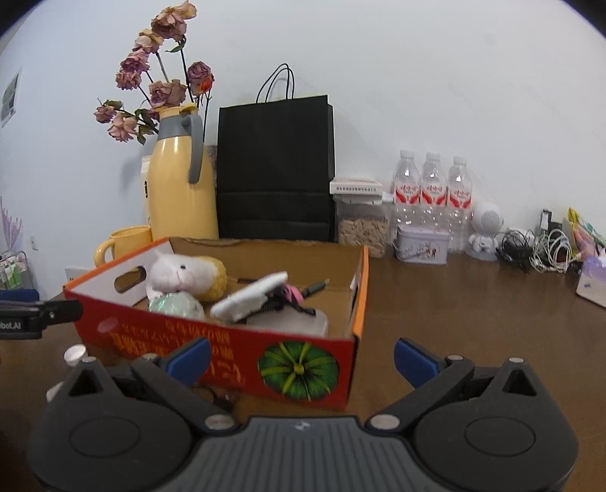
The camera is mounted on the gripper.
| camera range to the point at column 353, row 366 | 18.1 cm |
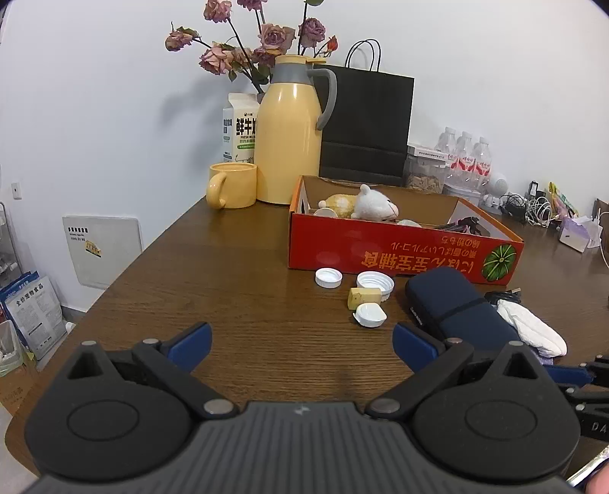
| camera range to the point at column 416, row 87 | 66.6 cm |
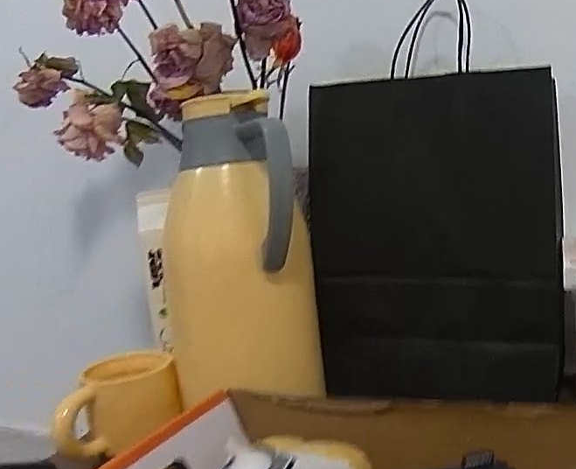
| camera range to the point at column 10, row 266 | 105.5 cm |
